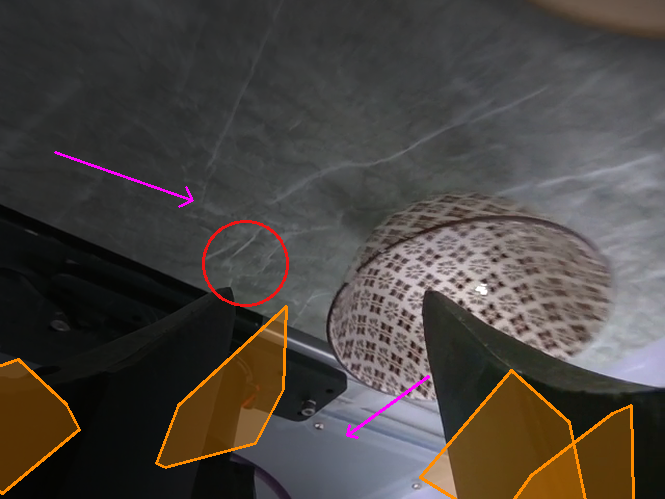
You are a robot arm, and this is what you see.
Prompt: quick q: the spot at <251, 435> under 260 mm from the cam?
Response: Nope.

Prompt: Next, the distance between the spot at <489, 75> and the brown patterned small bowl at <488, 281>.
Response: About 106 mm.

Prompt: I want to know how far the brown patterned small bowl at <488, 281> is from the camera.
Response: About 220 mm.

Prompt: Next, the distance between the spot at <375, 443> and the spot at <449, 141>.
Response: About 289 mm.

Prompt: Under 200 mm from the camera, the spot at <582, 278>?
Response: Yep.

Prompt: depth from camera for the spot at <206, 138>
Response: About 182 mm.

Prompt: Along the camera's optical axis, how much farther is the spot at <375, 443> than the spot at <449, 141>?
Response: About 182 mm.

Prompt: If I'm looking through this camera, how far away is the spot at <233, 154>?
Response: About 187 mm.

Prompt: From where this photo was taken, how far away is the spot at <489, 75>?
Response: About 165 mm.

